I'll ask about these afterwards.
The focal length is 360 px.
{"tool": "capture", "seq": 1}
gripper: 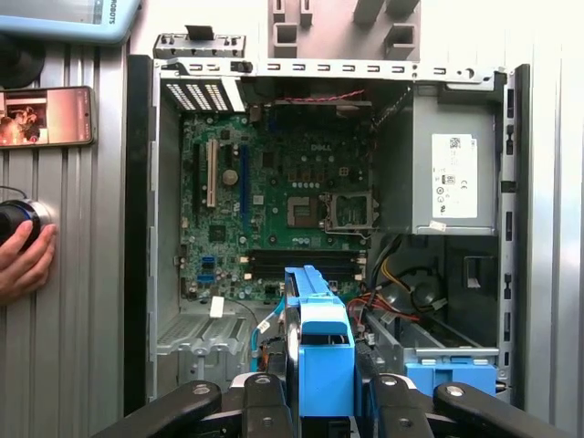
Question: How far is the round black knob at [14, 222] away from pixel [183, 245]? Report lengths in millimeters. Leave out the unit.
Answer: 205

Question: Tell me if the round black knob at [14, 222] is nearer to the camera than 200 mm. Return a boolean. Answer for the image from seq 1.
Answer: False

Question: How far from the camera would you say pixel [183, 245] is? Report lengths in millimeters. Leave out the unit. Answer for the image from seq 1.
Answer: 460

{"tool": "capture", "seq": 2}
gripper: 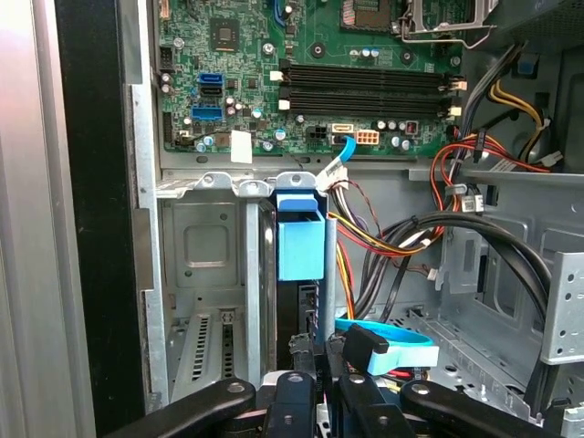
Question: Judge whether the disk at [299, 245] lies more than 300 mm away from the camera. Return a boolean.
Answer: False

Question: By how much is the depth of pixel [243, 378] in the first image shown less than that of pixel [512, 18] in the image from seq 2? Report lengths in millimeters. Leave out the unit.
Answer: 142

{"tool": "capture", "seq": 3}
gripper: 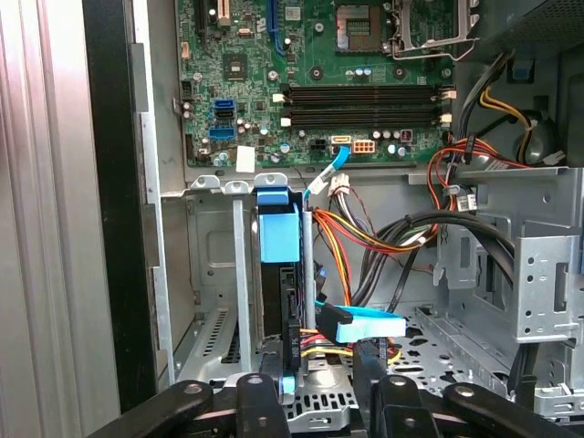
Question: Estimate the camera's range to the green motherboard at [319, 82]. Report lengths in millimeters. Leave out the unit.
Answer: 322

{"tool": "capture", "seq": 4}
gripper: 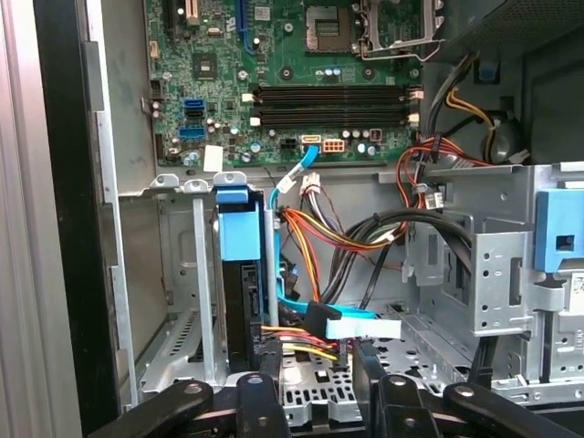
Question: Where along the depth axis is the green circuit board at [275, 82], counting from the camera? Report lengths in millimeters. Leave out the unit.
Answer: 323

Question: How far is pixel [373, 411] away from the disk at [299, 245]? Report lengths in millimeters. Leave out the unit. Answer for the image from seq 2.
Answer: 82

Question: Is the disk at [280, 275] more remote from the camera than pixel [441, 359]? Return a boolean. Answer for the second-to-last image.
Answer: False

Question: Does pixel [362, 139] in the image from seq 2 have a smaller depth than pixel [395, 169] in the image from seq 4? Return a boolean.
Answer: True

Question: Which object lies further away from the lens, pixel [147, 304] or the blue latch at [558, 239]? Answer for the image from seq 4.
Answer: pixel [147, 304]

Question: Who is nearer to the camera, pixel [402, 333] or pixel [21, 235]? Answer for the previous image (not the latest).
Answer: pixel [402, 333]

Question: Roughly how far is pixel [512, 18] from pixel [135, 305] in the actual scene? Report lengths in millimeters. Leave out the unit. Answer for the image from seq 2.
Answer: 310

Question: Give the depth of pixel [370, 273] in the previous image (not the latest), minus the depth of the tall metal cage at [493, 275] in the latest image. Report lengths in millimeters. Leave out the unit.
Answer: 90

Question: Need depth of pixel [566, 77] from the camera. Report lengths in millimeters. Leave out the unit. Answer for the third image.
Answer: 334

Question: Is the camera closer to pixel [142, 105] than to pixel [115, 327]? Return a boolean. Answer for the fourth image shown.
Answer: False

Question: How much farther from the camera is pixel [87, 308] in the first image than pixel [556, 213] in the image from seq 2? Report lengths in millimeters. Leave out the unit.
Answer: 260

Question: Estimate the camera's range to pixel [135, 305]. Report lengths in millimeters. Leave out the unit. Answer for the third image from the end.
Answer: 135

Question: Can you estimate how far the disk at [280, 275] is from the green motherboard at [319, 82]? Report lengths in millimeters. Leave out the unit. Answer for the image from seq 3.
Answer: 199

